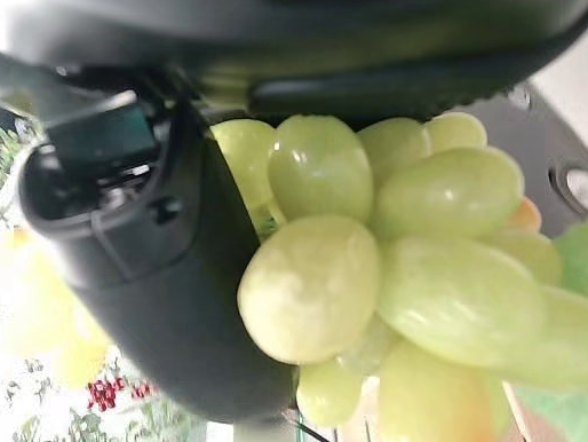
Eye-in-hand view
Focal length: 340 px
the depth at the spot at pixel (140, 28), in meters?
0.051 m.
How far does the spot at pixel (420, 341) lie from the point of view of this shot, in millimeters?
75 mm.
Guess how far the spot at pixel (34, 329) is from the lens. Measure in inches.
3.3 in.
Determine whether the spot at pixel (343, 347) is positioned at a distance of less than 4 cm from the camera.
Nope.
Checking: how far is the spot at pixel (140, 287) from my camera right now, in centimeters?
6.2 cm.
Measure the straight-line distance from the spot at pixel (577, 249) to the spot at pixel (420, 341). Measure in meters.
0.056 m.
